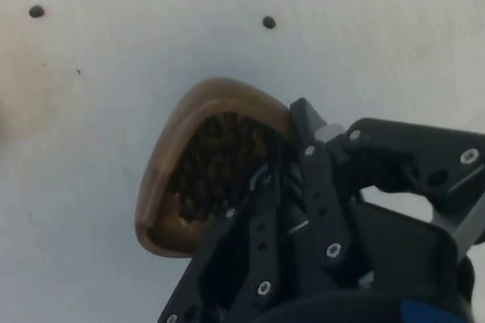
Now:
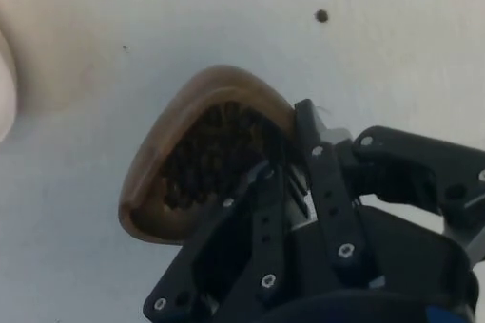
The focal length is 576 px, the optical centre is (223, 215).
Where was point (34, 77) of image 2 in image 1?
[0, 108]
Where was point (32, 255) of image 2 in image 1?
[31, 275]
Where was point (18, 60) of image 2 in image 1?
out of view
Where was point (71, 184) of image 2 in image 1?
[54, 207]
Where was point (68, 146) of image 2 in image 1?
[45, 171]
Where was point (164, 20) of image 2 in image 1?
[113, 42]
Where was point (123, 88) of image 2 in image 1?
[85, 111]
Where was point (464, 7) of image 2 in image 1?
out of view
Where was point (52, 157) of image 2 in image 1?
[31, 182]
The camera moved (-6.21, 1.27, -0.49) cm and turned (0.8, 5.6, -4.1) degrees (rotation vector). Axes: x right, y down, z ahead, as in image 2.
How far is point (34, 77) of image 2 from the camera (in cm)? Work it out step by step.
In image 1: (0, 108)
Lens distortion: small
Without the rotation = (0, 108) rotated by (-0.8, -5.6, 4.1) degrees = (-58, 93)
Disparity in x = -58 - 34 = -92 px
Pixels from centre = -58 - 223 = -281 px
Depth = (focal length * move right - pixels from centre * move ahead) / disparity = (576 * (-6.21) - (-281) * (-0.49)) / (-92) = (-3576.96 - 137.69) / (-92) = -3714.65 / (-92) = 40.4 cm
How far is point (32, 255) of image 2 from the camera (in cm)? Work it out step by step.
In image 1: (31, 275)
Lens distortion: small
Without the rotation = (31, 275) rotated by (-0.8, -5.6, 4.1) degrees = (-38, 269)
Disparity in x = -38 - 32 = -70 px
Pixels from centre = -38 - 223 = -261 px
Depth = (focal length * move right - pixels from centre * move ahead) / disparity = (576 * (-6.21) - (-261) * (-0.49)) / (-70) = (-3576.96 - 127.89) / (-70) = -3704.85 / (-70) = 52.9 cm
